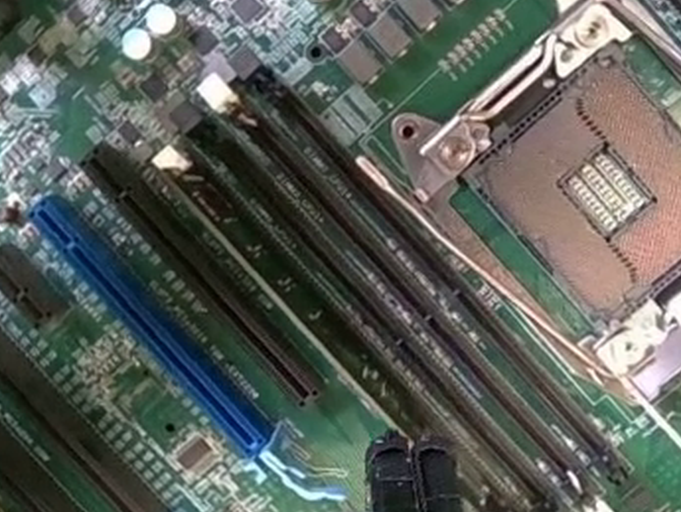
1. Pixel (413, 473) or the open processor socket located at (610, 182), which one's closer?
pixel (413, 473)
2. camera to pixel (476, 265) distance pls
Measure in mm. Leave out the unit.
196
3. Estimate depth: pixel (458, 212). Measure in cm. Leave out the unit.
20.8
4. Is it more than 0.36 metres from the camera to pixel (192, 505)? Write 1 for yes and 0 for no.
0
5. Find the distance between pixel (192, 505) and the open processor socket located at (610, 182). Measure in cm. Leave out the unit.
14.9
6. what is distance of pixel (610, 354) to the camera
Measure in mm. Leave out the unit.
205
